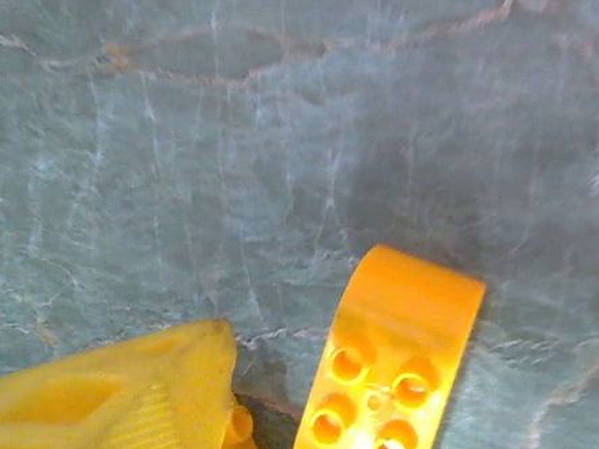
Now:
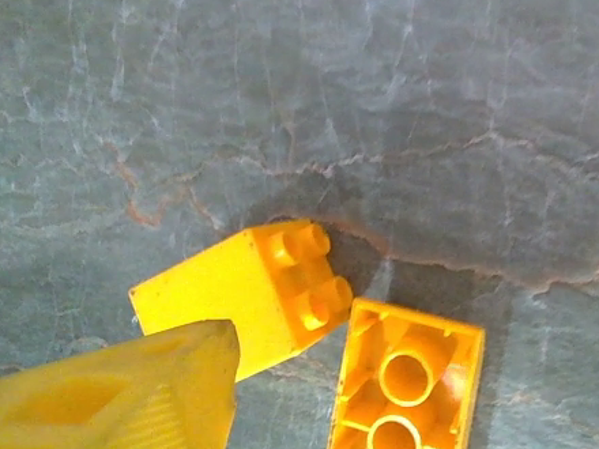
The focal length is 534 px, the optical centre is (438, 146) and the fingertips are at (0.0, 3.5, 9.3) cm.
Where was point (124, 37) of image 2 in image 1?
[41, 191]
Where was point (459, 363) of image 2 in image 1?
out of view
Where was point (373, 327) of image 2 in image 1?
out of view
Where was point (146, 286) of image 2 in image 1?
out of view
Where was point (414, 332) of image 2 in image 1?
out of view
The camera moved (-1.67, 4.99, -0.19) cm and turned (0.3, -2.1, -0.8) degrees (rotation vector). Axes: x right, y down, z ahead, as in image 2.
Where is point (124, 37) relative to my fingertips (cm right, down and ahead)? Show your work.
Match in image 1: (41, 191)
Lens distortion: small
With the camera's turn undone = (41, 191) rotated by (-0.3, 2.1, 0.8) degrees = (70, 187)
Shift in y = 187 - 37 = 150 px
Pixels from centre = 187 - 146 = 41 px
Depth = (focal length * move down - pixels from centre * move ahead) / shift = (534 * 4.99 - 41 * (-0.19)) / 150 = (2664.66 - (-7.79)) / 150 = 2672.45 / 150 = 17.8 cm
Right of the camera = (x - centre x) * depth / focal length = (124 - 438) * 17.8 / 534 = -10.5 cm
Down from the camera = (y - centre y) * depth / focal length = (37 - 146) * 17.8 / 534 = -3.6 cm
Offset = (right, down, depth) - fingertips = (-10.5, -3.6, 17.8) - (0.0, 3.5, 9.3) = (-10.5, -7.1, 8.5) cm
Would the fingertips close on that exact spot? no
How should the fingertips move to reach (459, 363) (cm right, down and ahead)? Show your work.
Match in image 1: out of view, so can't triangulate
Depth ~ 13.0 cm
Right of the camera = (x - centre x) * depth / focal length = (459 - 438) * 13.0 / 534 = 0.5 cm
Down from the camera = (y - centre y) * depth / focal length = (363 - 146) * 13.0 / 534 = 5.3 cm
Offset = (right, down, depth) - fingertips = (0.5, 5.3, 13.0) - (0.0, 3.5, 9.3) = (0.5, 1.8, 3.7) cm
Would the fingertips close on that exact spot? no
